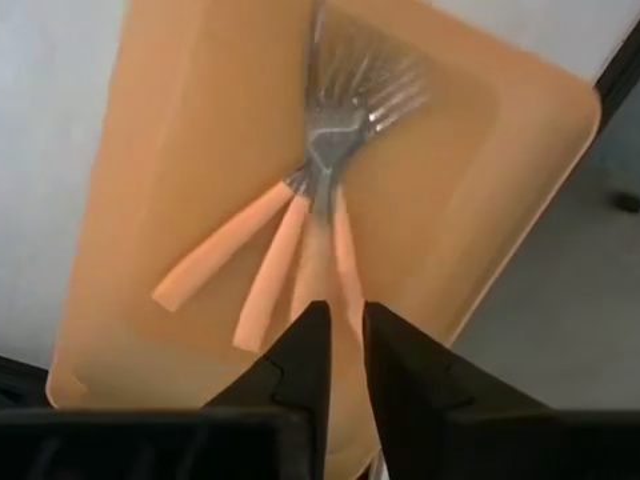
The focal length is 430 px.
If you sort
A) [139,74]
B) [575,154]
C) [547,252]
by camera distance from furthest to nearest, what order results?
1. [547,252]
2. [575,154]
3. [139,74]

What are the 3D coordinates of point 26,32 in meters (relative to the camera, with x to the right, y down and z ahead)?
(-0.149, -0.105, 0.213)

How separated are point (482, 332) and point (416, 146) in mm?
149

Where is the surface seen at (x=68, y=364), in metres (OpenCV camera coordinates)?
(-0.179, 0.089, 0.299)

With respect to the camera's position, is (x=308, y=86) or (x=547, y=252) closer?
(x=308, y=86)

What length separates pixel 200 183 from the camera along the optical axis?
0.817 feet

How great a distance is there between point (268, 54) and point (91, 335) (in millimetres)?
220

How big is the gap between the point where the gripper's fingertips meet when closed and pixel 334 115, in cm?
14.9

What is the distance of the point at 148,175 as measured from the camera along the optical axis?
24.6 cm

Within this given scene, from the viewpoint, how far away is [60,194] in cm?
25.2

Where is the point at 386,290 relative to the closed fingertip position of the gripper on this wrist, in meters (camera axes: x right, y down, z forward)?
(0.036, 0.012, 0.173)

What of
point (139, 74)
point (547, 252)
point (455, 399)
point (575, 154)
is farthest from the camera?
point (547, 252)

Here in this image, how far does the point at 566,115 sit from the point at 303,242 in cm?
16.3

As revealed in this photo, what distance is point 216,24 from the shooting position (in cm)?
21.4

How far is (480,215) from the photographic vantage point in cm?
26.4

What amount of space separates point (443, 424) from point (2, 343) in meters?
0.345

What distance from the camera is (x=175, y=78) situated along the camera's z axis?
0.224m

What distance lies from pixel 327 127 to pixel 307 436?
20.0 cm

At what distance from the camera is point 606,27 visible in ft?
0.734

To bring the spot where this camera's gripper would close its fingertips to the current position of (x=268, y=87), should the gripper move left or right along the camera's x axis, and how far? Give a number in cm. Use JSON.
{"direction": "left", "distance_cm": 3.4}

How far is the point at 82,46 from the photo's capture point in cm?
21.7

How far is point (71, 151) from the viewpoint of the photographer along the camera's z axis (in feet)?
0.789

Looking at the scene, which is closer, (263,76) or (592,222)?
(263,76)

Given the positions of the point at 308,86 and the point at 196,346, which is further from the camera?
the point at 196,346

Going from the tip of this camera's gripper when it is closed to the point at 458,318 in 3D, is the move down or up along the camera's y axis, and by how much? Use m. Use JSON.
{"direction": "down", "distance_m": 0.034}

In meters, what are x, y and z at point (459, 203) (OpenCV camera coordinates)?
(0.083, -0.022, 0.260)

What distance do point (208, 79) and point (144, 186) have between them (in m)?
0.073
